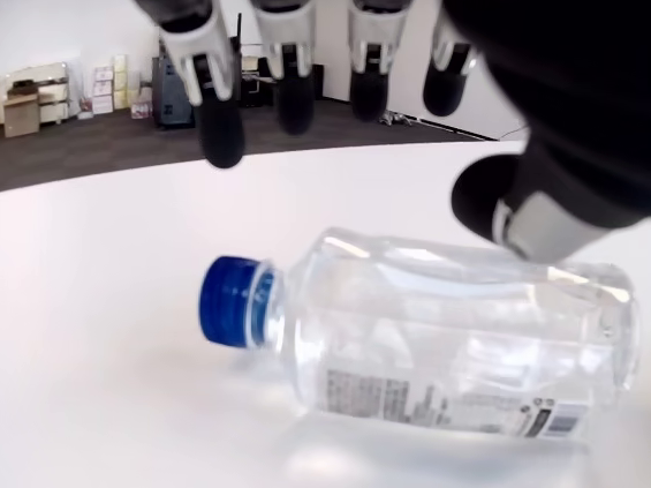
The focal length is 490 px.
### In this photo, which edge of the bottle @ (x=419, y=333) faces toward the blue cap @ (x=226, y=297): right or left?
left

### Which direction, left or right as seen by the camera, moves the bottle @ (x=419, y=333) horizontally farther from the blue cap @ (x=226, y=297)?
right

